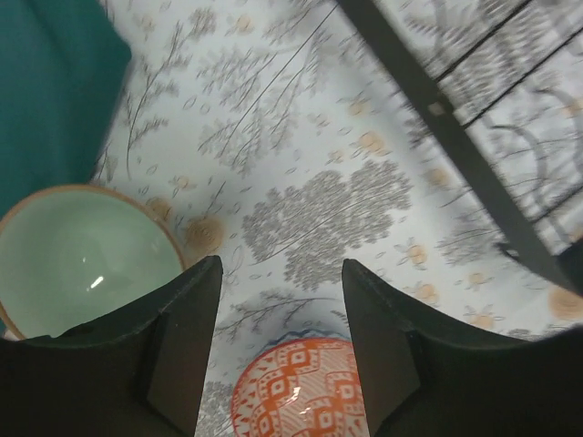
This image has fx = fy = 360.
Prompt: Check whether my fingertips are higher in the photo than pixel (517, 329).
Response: Yes.

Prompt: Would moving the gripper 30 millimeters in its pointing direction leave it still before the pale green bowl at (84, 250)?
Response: yes

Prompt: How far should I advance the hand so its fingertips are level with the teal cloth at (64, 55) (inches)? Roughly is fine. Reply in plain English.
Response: Ignoring sideways offset, the teal cloth at (64, 55) is ahead of the fingertips along the gripper's pointing direction by 5 inches.

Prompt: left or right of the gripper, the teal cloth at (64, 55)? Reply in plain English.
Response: To reach the teal cloth at (64, 55), the hand has to go left.

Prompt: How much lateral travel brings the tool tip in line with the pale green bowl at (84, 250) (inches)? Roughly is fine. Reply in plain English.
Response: For the fingers to line up with the pale green bowl at (84, 250), the hand should shift 5 inches to the left.

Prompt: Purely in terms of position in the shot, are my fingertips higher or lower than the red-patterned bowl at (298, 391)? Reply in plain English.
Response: The fingertips are higher in the shot.

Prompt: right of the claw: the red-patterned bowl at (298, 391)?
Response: yes

